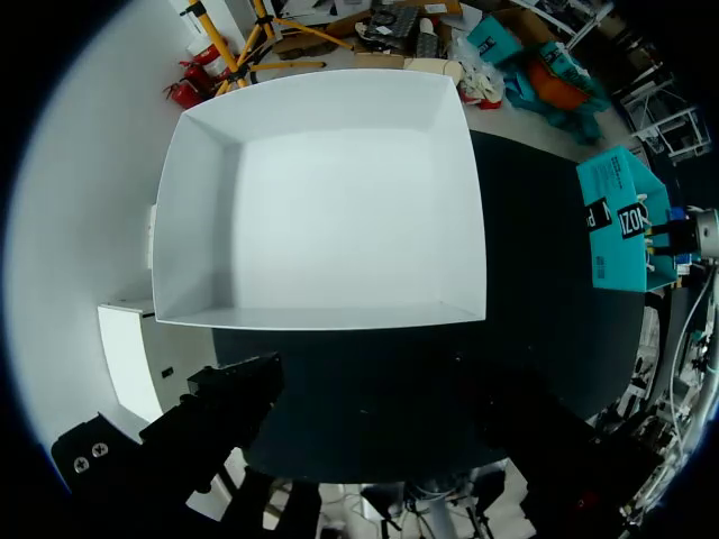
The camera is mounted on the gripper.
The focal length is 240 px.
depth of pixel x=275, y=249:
344 mm.
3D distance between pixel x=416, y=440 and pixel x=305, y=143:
553 mm.
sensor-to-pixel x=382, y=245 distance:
345 mm.
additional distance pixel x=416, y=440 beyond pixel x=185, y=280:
75 mm.
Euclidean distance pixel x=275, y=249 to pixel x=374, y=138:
239 mm.
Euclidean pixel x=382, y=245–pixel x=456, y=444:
398 mm.
